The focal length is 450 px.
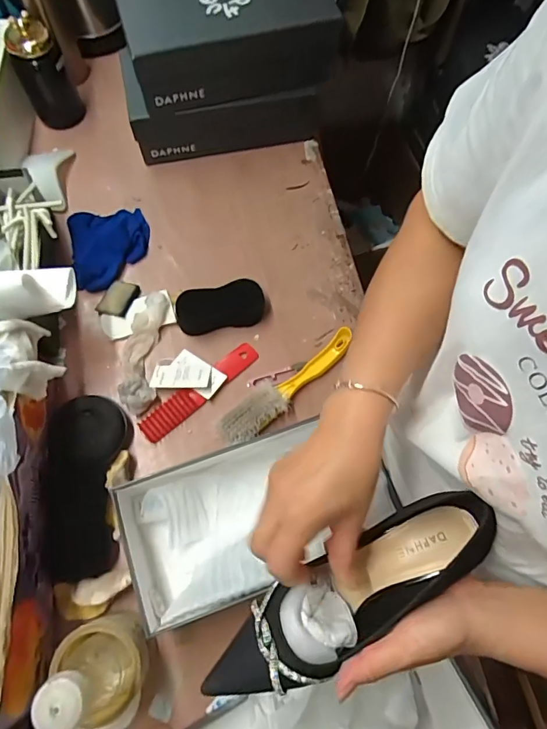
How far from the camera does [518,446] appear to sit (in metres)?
0.266

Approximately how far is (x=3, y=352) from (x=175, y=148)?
44.7 cm

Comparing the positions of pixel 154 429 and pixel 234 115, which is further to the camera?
pixel 234 115

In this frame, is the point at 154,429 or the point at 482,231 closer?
the point at 482,231

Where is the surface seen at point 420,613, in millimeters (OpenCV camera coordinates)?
(108, 183, 332)

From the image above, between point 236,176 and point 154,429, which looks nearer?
point 154,429

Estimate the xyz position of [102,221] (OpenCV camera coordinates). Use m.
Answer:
(-0.255, -0.214, 0.672)

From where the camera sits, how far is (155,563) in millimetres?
542

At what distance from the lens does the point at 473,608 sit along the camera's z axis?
0.328 m

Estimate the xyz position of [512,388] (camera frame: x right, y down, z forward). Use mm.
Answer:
(138, 14, 260)

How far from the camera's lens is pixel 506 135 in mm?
263

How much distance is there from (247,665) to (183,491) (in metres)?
0.208

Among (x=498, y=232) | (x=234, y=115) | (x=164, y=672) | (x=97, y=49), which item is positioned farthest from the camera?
(x=97, y=49)

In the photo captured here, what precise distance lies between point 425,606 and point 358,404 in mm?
157

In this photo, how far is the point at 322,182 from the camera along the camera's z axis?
2.508ft

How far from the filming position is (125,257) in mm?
670

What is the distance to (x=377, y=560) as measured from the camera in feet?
1.216

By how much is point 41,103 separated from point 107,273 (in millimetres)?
331

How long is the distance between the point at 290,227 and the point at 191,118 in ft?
0.727

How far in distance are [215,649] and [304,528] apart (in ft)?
1.019

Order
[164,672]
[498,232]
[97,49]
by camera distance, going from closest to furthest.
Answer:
[498,232] < [164,672] < [97,49]

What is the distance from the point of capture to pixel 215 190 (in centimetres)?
75.3

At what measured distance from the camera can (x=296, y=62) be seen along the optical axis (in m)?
0.663
